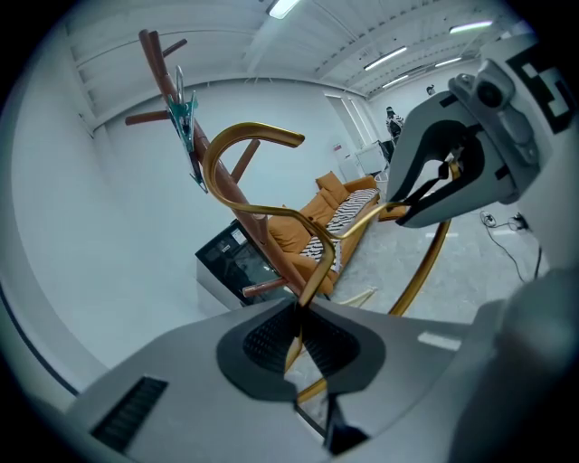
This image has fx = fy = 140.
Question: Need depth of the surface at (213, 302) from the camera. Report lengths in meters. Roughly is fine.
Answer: 1.1 metres

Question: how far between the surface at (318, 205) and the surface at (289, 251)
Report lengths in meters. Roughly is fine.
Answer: 0.7 metres

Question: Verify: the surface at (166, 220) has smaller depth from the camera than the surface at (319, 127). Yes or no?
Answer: yes

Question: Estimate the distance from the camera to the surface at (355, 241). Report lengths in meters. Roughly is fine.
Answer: 1.4 metres

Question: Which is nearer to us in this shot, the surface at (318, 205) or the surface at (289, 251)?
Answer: the surface at (289, 251)

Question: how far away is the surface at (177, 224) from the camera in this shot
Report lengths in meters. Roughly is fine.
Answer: 1.0 metres

